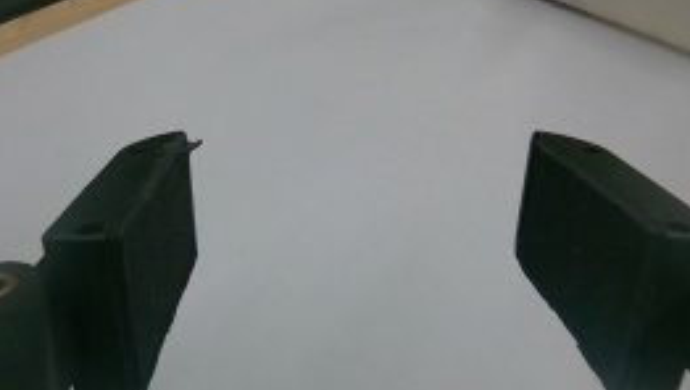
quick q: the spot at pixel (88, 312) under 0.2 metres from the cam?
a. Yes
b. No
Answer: a
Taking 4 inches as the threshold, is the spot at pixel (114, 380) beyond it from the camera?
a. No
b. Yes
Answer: a
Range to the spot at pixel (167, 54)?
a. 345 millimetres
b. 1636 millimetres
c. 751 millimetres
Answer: a
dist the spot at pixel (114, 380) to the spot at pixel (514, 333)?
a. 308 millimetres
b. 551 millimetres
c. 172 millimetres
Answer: c
